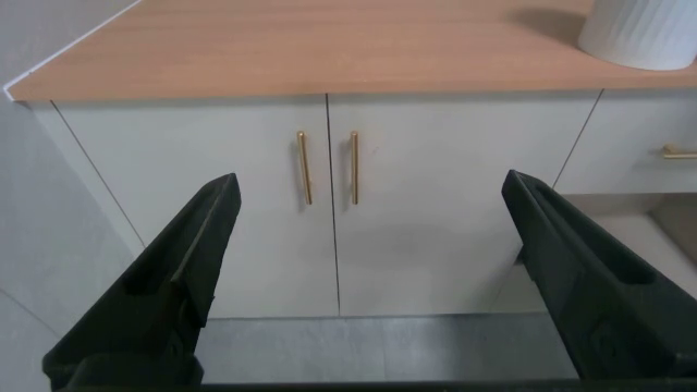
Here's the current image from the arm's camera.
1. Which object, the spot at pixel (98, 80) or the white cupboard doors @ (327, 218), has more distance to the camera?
The white cupboard doors @ (327, 218).
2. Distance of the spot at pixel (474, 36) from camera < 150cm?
Yep.
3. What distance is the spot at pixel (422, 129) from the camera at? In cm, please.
Approx. 55.2cm.
